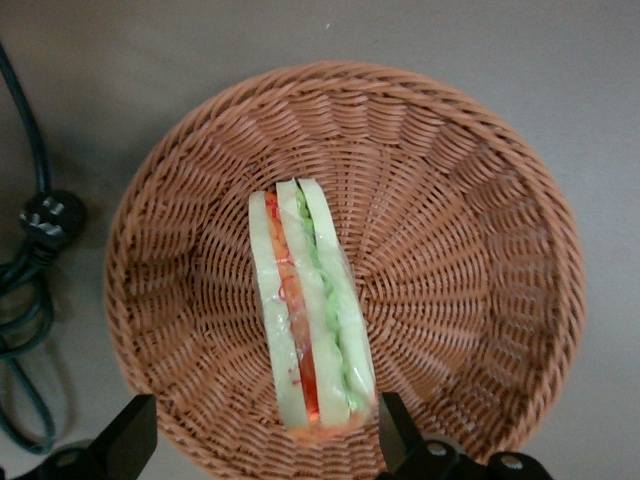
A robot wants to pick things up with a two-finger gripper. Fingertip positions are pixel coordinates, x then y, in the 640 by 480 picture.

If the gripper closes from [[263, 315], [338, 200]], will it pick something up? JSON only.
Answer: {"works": false, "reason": "slips"}

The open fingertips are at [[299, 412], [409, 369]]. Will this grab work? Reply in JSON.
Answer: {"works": false, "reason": "off_balance"}

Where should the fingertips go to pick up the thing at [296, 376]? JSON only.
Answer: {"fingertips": [[251, 312], [376, 284]]}

